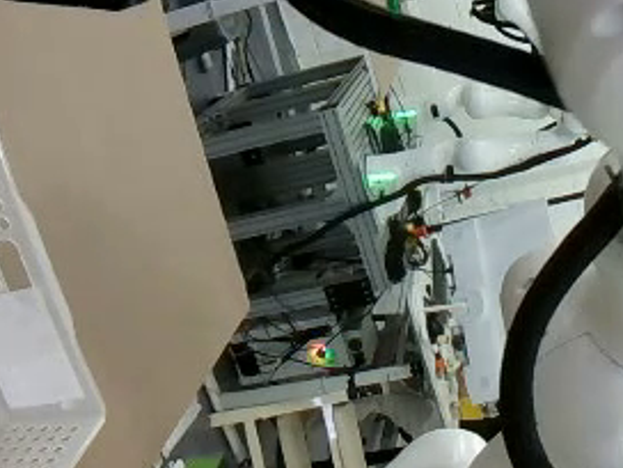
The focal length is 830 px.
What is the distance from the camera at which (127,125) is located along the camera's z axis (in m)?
0.82

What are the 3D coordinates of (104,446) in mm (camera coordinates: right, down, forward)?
(-178, 178, 676)

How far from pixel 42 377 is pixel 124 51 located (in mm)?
417

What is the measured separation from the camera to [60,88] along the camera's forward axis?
70.4cm

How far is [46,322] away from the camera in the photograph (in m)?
0.51

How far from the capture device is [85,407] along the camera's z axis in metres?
0.53

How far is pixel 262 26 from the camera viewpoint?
378.3 cm

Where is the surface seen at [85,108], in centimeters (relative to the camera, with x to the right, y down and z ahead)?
(-21.0, -11.3, 74.5)

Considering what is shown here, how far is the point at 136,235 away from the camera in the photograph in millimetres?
807

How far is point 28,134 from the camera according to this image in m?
0.65

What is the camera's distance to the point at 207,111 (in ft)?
10.22

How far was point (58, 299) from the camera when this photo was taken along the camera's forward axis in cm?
51.5

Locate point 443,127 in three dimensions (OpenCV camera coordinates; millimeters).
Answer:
(557, -453, 3482)
